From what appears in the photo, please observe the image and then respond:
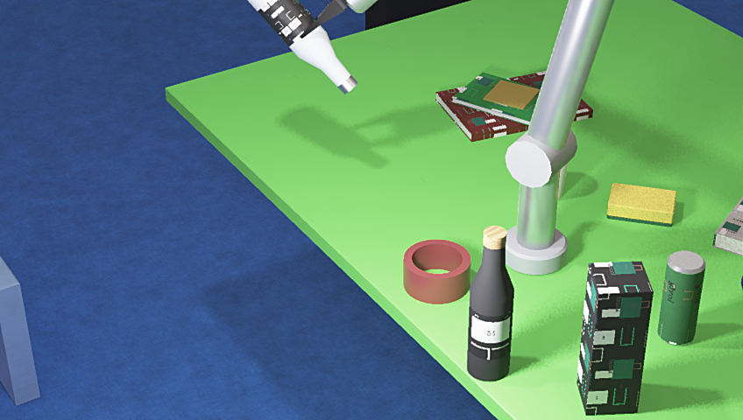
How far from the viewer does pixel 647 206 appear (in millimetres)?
2243

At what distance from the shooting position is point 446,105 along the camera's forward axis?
2545 millimetres

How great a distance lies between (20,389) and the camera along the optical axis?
3137mm

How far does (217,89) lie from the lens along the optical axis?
263.0cm

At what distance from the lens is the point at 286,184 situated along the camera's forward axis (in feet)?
7.727

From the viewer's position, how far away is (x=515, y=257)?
212.9cm

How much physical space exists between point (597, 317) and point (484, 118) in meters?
0.788

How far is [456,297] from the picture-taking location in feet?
6.831

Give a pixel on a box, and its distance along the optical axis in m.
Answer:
(613, 337), 1.799 m

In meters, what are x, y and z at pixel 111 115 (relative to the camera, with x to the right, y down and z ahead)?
(-0.788, -0.286, 4.247)

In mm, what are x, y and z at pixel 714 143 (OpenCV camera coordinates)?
(603, -118, 2460)

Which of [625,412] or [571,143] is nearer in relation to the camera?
[625,412]

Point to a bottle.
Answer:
(491, 311)

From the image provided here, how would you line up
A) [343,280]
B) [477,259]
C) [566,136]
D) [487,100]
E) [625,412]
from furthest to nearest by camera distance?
[343,280], [487,100], [477,259], [566,136], [625,412]

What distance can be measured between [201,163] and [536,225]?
2054 millimetres

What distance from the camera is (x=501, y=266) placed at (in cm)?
184.3

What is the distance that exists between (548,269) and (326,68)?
18.75 inches

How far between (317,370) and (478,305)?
1.435 metres

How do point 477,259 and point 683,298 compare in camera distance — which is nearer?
point 683,298
